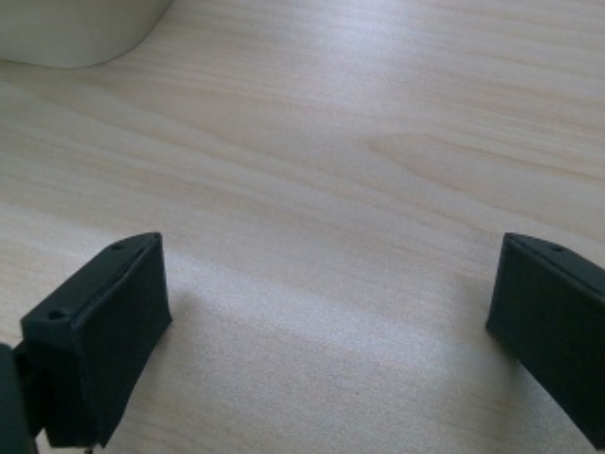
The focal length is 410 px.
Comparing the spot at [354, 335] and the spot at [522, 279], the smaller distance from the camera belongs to the spot at [522, 279].
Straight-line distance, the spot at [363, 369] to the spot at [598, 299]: 0.05 metres.
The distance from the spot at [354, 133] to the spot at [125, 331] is 0.09 metres.
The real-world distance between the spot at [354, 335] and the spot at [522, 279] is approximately 0.04 metres.
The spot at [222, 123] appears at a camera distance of 0.13 metres.
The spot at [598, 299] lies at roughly 0.06 metres from the camera.
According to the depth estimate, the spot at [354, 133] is 0.13 metres from the camera.
